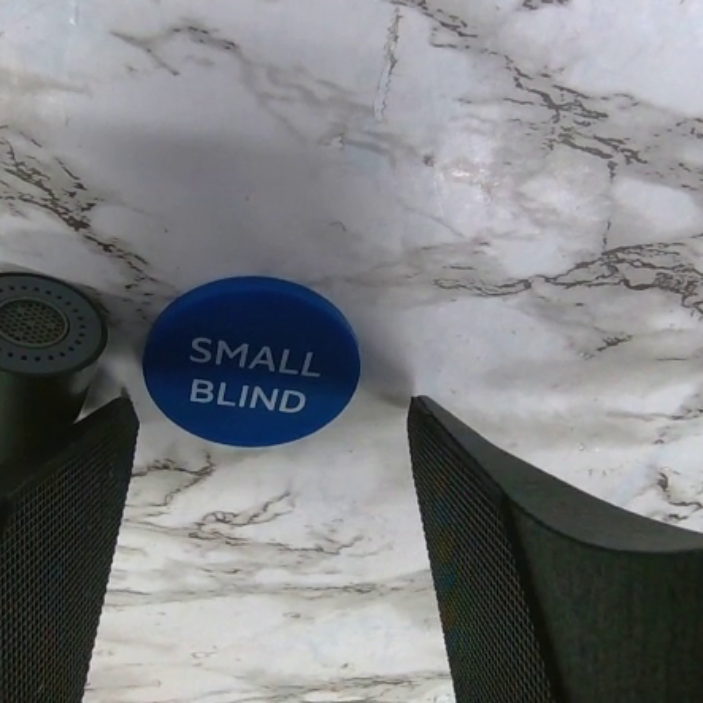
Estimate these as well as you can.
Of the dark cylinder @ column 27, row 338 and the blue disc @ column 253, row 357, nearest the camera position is the dark cylinder.
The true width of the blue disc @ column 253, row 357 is 48 mm.
